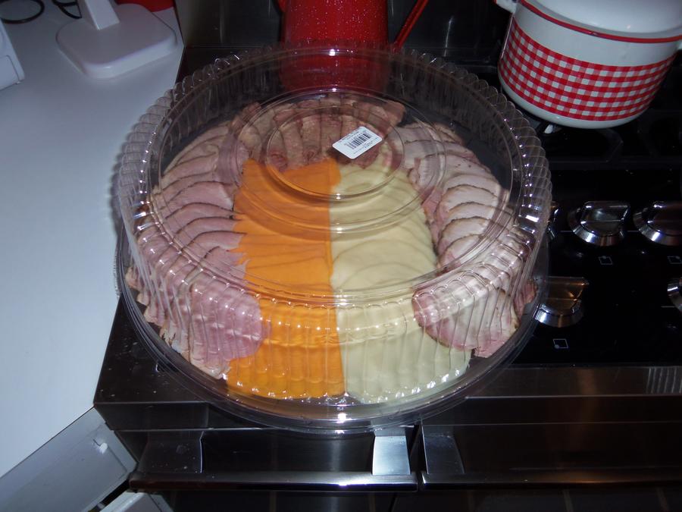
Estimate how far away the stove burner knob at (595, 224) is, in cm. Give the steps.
Opposite edges: (567, 220), (625, 220)
True size: about 6.6 cm
Apparent size = 625 - 567 = 58 px
Focal length: about 550 px
Distance from the camera = focal length * true size / apparent size = 550 * 6.6 / 58 = 62.6 cm
